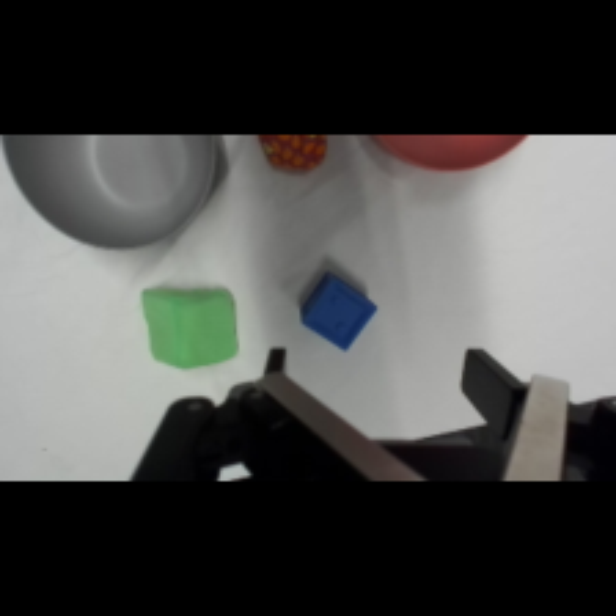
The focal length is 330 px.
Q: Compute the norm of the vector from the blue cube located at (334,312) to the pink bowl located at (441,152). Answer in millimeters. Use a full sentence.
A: Between the blue cube located at (334,312) and the pink bowl located at (441,152), the distance is 189 millimetres.
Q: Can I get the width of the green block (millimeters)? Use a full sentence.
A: Edge to edge, the green block spans 90 millimetres.
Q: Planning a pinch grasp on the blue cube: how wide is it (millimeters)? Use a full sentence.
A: A gripper closing on the blue cube needs an opening of about 61 millimetres.
